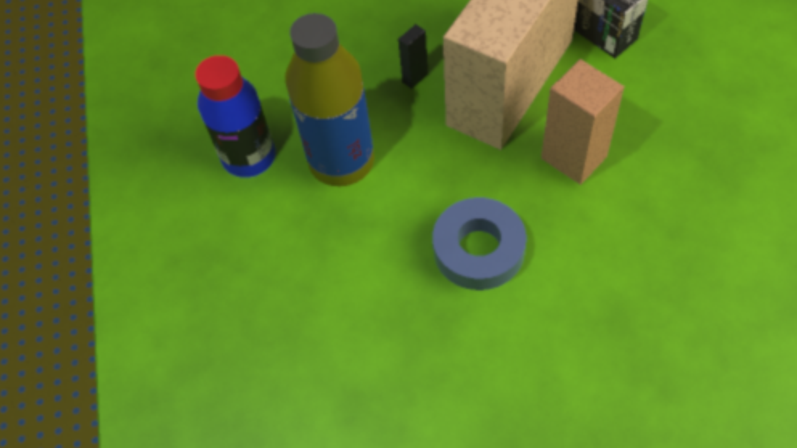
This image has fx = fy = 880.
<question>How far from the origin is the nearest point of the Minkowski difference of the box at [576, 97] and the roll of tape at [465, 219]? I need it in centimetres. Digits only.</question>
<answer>6</answer>
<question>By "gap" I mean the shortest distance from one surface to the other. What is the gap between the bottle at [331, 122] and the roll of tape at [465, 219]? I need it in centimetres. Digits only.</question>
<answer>8</answer>
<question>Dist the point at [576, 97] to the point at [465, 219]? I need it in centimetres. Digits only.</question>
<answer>12</answer>
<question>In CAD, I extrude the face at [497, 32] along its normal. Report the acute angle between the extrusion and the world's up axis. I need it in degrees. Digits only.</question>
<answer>0</answer>
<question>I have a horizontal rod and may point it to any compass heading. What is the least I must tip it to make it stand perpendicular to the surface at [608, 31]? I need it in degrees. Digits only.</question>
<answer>0</answer>
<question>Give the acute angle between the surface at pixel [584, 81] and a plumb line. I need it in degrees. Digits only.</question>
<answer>90</answer>
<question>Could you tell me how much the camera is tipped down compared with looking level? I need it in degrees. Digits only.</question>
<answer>59</answer>
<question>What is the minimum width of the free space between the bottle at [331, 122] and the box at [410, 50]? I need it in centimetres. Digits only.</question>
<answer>6</answer>
